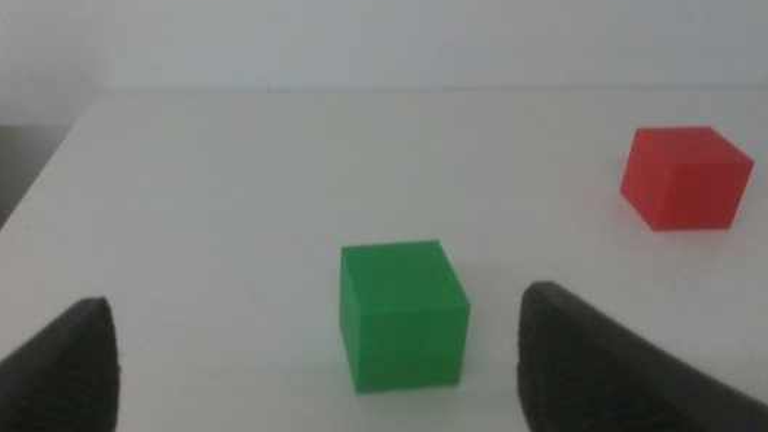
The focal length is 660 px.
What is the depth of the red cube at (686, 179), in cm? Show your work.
Physical size ≈ 6.7 cm
Opposite edges: (686, 127), (686, 228)
Size in pixels = 228 − 127 = 101 px
Depth = focal length × physical size / size in pixels = 660 × 6.7 / 101 = 43.8 cm
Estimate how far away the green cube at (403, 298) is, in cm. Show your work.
Physical size ≈ 6.8 cm
Opposite edges: (400, 244), (410, 387)
Size in pixels = √((410 − 400)² + (387 − 244)²) = 143 px
Depth = focal length × physical size / size in pixels = 660 × 6.8 / 143 = 31.4 cm
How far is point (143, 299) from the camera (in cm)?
38.1
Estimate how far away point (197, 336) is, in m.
0.354
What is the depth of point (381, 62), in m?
0.625
